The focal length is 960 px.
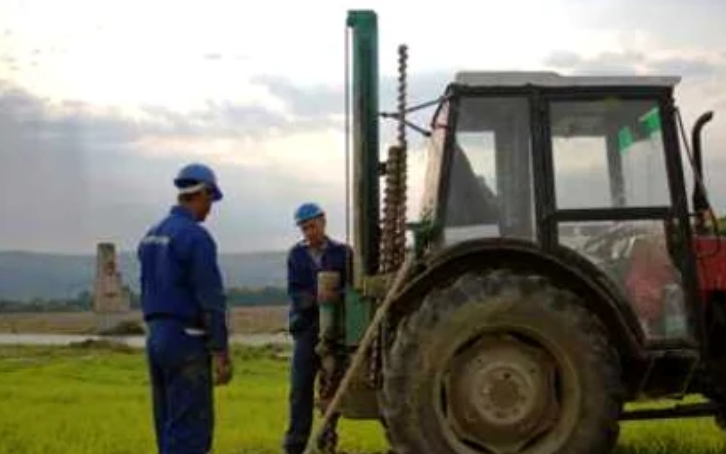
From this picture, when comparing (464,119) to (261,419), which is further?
(261,419)

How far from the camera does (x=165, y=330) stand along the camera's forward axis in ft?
19.0

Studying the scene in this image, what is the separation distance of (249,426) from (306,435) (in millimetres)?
3203

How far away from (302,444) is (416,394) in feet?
6.12

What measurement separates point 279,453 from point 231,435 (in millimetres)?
1384

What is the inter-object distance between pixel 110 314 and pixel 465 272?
46.2 m

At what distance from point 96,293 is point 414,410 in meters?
47.2

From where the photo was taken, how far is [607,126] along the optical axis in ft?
21.7

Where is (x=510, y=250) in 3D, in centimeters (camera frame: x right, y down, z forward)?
(94, 15, 610)

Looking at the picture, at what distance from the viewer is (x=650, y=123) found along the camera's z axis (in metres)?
6.55

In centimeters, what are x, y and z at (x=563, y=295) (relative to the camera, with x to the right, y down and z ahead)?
(126, 43, 599)

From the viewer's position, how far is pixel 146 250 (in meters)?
5.98

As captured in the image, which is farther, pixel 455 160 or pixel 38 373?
pixel 38 373

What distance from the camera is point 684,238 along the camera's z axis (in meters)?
6.43

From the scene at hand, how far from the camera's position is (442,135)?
253 inches

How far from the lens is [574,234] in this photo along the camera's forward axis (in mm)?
6337

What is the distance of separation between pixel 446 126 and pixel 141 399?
10163 mm

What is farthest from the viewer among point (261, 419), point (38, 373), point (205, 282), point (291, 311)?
point (38, 373)

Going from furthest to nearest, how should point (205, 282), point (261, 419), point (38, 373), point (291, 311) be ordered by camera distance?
point (38, 373) > point (261, 419) > point (291, 311) > point (205, 282)

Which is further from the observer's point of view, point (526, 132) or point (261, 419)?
point (261, 419)

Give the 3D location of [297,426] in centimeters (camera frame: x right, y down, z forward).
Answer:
(-50, 153, 748)

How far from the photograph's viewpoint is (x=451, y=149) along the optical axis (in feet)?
20.8

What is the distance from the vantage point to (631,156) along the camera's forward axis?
656cm
